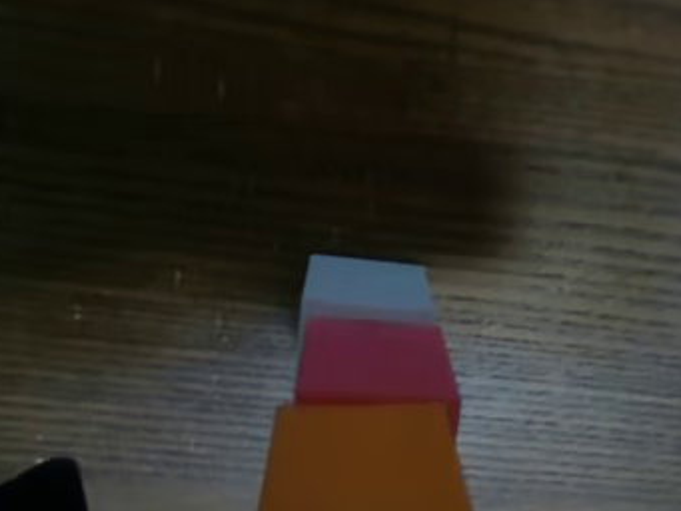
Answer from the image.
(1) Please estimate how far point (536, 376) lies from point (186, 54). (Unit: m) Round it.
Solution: 0.11m
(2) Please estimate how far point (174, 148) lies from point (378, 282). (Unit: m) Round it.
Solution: 0.05m
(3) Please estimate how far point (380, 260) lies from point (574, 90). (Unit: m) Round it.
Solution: 0.06m
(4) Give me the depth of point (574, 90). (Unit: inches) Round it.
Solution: 5in
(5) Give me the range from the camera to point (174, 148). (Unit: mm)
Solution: 139mm
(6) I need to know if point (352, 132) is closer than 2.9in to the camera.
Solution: nope
